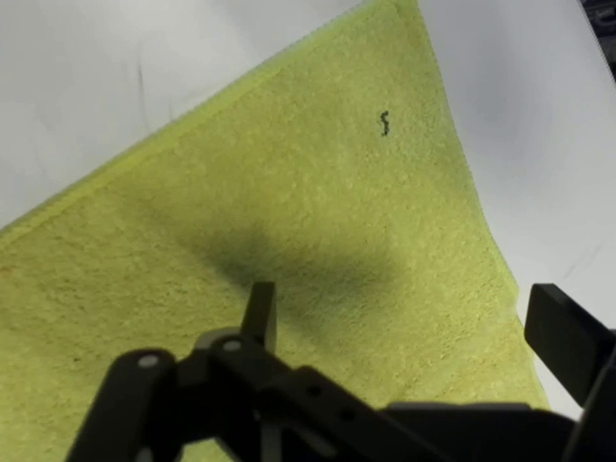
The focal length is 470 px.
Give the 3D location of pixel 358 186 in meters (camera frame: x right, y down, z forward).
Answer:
(0.022, -0.019, 0.200)

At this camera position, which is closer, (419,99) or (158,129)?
(158,129)

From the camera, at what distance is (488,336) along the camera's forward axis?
0.817ft

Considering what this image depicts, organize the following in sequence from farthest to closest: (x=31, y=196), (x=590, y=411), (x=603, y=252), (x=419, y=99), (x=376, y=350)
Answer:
(x=603, y=252)
(x=376, y=350)
(x=419, y=99)
(x=31, y=196)
(x=590, y=411)

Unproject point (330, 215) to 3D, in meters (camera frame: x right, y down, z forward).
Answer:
(0.010, -0.007, 0.199)

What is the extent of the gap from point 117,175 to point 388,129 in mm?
109

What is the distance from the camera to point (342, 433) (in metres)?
0.08

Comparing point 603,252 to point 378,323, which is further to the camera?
point 603,252

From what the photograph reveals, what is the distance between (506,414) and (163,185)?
132mm

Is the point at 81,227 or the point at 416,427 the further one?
the point at 81,227

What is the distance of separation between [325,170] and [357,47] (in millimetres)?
49

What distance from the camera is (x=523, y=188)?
0.23 m

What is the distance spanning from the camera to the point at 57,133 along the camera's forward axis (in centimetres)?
15.7

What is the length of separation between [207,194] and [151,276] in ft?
0.12

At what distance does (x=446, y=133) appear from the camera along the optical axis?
8.24 inches

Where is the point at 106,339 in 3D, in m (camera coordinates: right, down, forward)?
(-0.076, 0.041, 0.178)

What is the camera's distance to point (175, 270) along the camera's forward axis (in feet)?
0.59

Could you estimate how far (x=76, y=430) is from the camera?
0.18 metres

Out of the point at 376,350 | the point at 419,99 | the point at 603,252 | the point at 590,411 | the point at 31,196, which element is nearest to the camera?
the point at 590,411

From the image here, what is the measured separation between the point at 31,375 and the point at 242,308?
0.08 metres

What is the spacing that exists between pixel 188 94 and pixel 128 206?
0.05 metres

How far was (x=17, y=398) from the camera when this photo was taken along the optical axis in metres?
0.17

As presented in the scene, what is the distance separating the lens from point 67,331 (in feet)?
0.56
